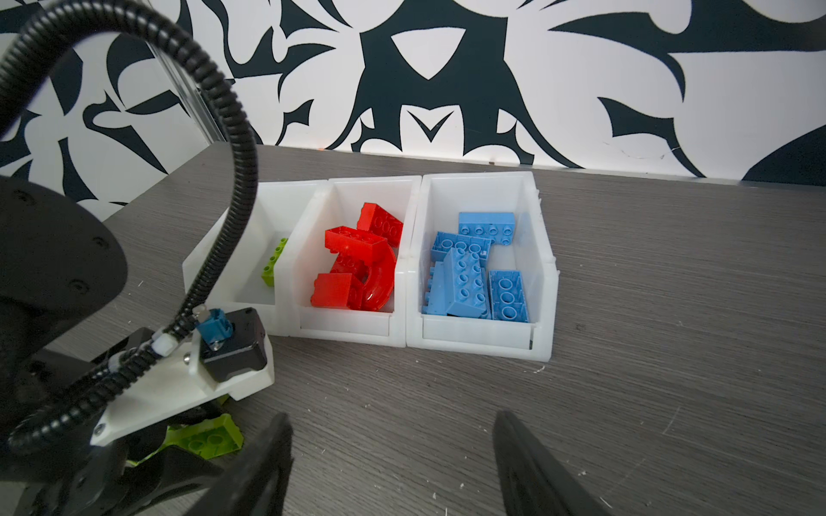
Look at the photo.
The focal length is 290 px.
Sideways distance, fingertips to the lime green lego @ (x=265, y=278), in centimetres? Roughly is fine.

left 16

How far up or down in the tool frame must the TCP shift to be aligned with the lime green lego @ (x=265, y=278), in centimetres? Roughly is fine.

down 9

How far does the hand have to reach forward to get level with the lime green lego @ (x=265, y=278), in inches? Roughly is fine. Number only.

10

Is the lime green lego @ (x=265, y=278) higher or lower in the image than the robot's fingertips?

higher

